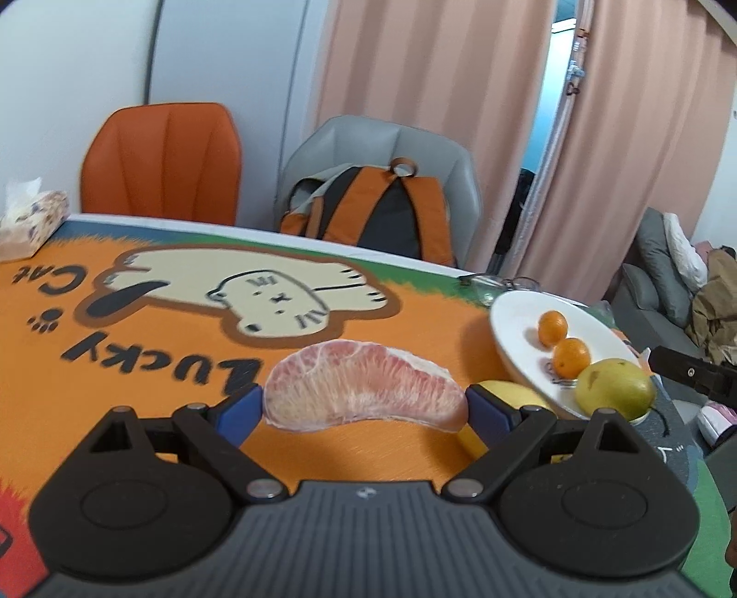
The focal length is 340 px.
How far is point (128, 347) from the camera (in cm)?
23.6
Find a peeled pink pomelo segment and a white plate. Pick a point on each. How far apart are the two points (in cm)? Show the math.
Peeled pink pomelo segment: at (334, 382), depth ~ 13.7 cm
White plate: at (515, 314), depth ~ 35.2 cm
Gap in the image plane ~ 17.9 cm
Depth gap = 35.2 - 13.7 = 21.5 cm
Total distance = sqrt(gap in the image plane**2 + depth gap**2) = sqrt(17.9**2 + 21.5**2) = 28.0 cm
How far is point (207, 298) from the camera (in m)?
0.313
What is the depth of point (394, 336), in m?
0.324
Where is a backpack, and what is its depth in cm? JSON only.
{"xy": [392, 210], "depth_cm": 68.6}
